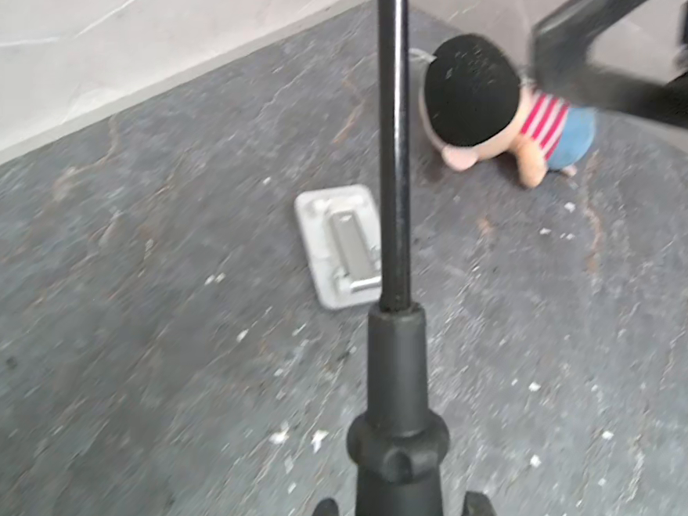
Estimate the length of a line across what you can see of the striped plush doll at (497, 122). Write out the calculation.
True size ≈ 17.5 cm
Endpoints: (425, 74), (572, 173)
Size in pixels = √((572 - 425)² + (173 - 74)²) = 177 px
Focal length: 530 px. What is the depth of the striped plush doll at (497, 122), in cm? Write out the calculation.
Distance = focal length · true size / size in pixels = 530 · 17.5 / 177 = 52.4 cm
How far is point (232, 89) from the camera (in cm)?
55.6
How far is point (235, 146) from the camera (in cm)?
50.1
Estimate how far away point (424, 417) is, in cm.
7.5
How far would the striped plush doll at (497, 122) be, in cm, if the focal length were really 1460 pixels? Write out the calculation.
Distance = focal length · true size / size in pixels = 1460 · 17.5 / 177 = 144.4 cm
